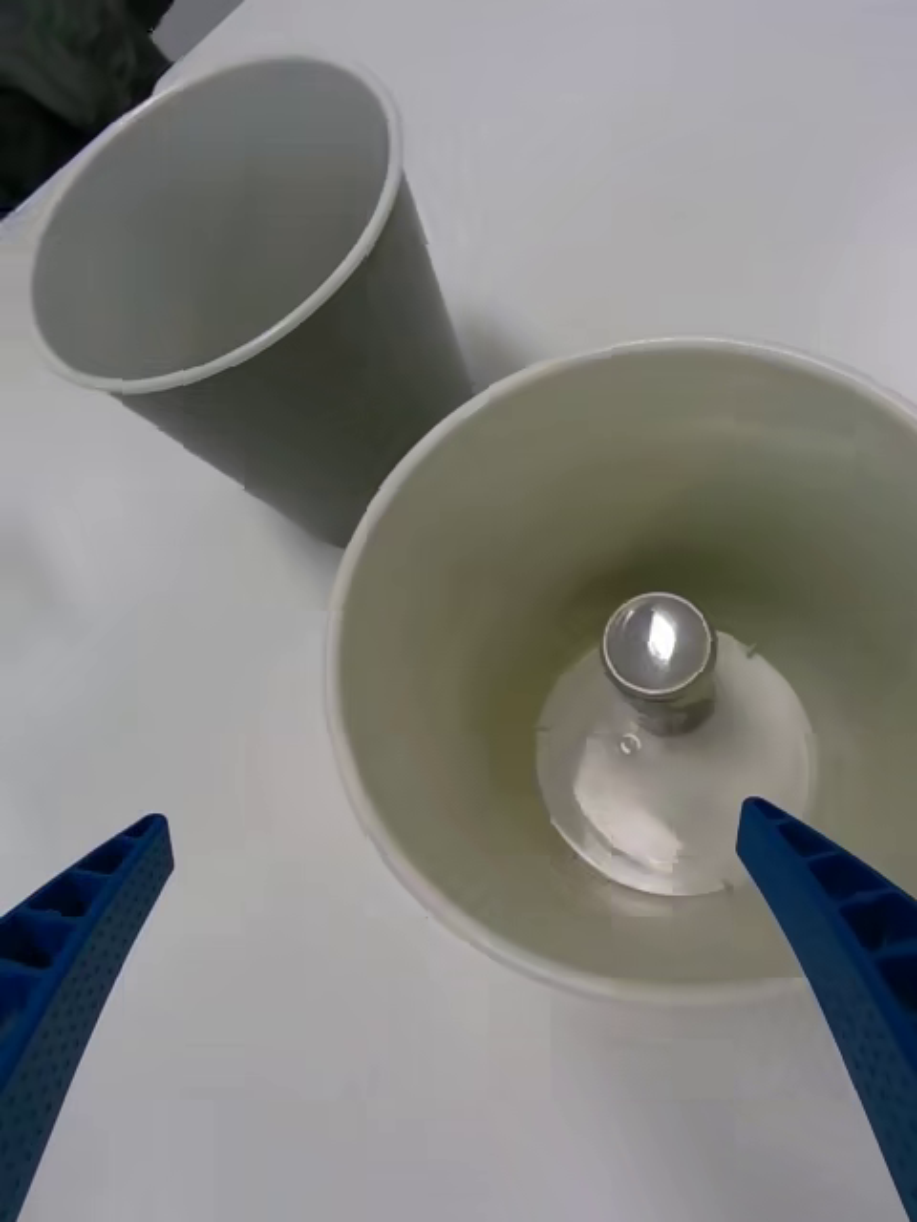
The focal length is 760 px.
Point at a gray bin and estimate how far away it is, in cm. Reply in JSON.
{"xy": [232, 247], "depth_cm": 45.3}
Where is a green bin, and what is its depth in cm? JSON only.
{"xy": [409, 766], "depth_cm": 27.7}
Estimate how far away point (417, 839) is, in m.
0.245
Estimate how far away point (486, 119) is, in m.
0.638
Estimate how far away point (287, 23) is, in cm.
77.8
